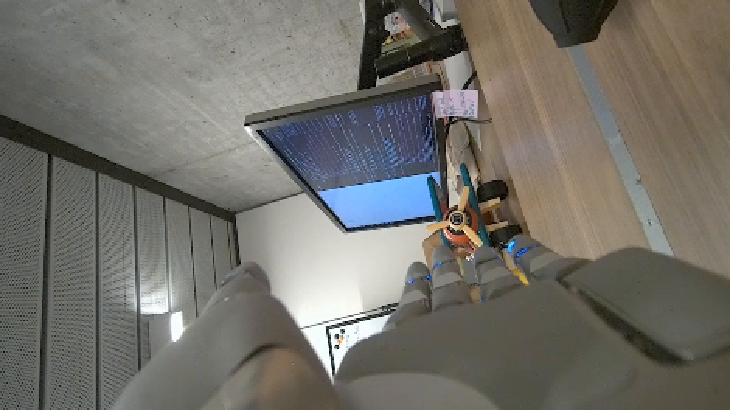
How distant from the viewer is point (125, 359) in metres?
1.52

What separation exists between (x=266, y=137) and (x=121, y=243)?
1417 mm

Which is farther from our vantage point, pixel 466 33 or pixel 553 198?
pixel 466 33

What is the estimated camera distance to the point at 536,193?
0.41 meters

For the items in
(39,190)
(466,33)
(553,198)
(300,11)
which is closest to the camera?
(553,198)

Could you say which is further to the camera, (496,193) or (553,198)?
(496,193)

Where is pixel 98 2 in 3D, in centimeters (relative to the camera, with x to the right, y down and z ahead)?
(-78.2, -54.6, 105.0)

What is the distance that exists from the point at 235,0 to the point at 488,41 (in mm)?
970

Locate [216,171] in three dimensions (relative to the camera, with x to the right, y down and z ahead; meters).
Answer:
(-0.868, -0.176, 2.044)

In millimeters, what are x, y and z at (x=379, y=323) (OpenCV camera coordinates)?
(87, 634, 1965)

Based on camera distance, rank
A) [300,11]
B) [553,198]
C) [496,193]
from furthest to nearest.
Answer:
[300,11]
[496,193]
[553,198]

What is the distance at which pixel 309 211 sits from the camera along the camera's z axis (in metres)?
2.51

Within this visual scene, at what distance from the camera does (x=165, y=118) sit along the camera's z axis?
154.4 cm

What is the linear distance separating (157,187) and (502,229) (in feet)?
6.51

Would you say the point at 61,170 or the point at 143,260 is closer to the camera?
the point at 61,170

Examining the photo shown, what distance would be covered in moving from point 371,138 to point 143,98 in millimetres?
1174

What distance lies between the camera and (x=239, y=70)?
138.7cm

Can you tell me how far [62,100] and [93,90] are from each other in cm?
13.1

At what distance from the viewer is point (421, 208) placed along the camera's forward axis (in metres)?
1.09

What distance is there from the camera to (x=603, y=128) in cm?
23.9

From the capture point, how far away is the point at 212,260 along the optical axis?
2.27 metres

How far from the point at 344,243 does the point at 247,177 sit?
2.423ft

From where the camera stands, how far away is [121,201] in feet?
5.73
